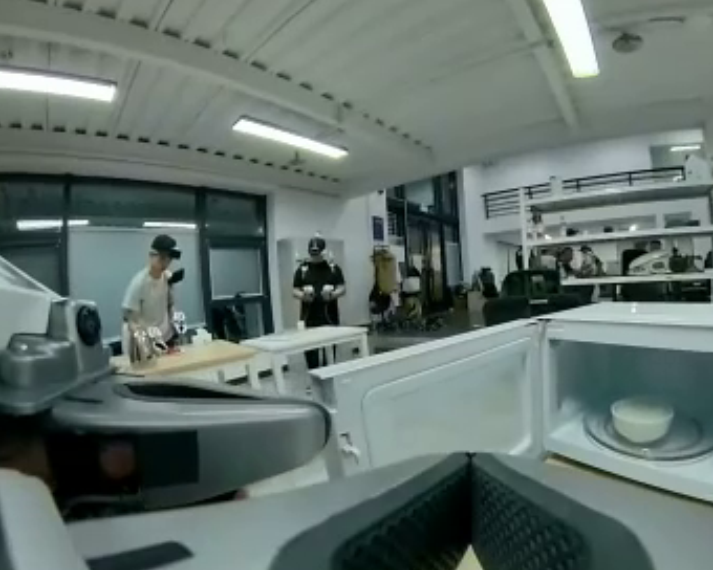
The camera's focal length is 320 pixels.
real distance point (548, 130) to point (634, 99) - 104.6 centimetres
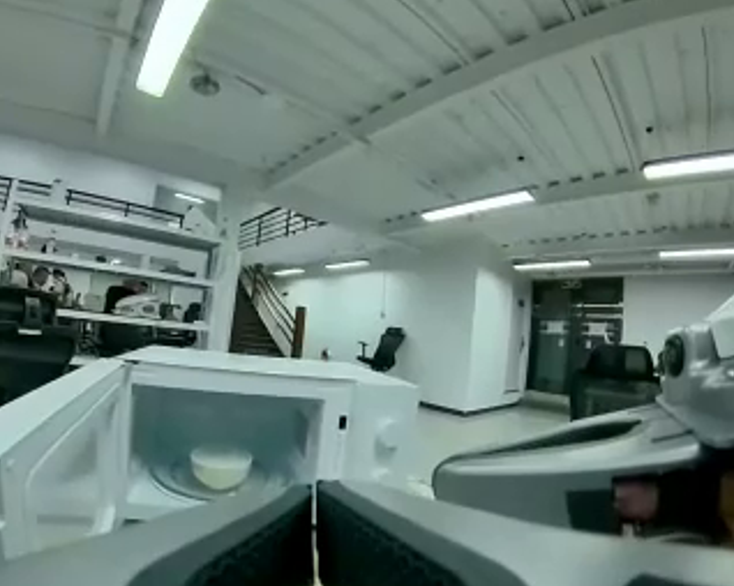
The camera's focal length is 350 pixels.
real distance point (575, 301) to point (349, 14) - 536.6 centimetres
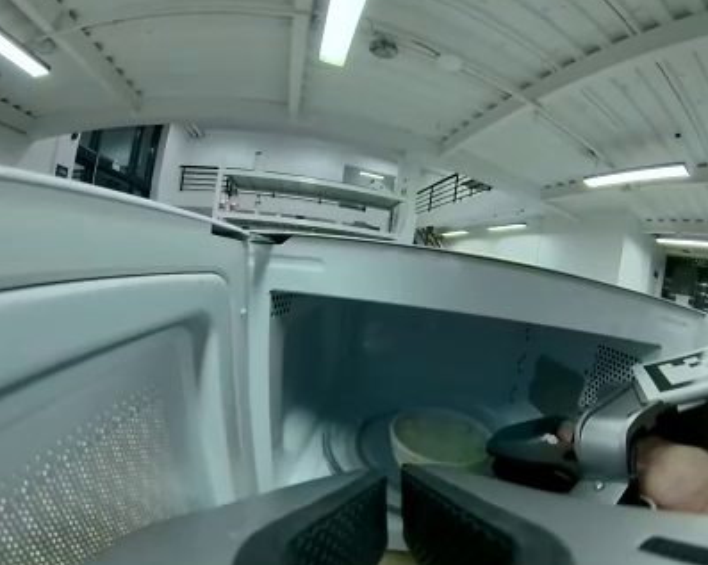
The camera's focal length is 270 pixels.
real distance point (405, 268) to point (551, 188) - 491.4 centimetres
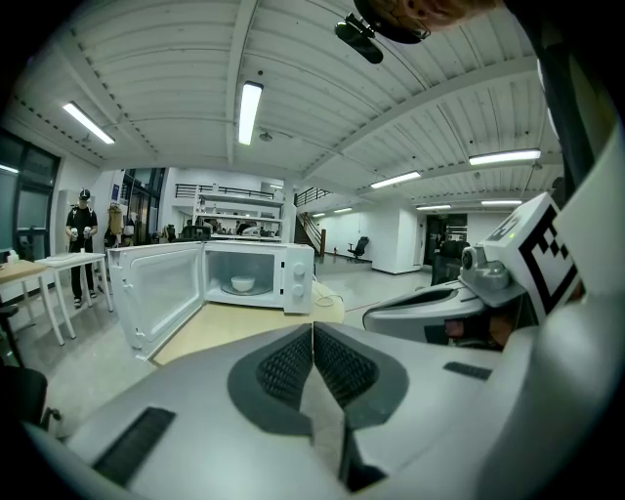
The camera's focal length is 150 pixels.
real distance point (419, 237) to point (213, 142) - 697.2 centimetres
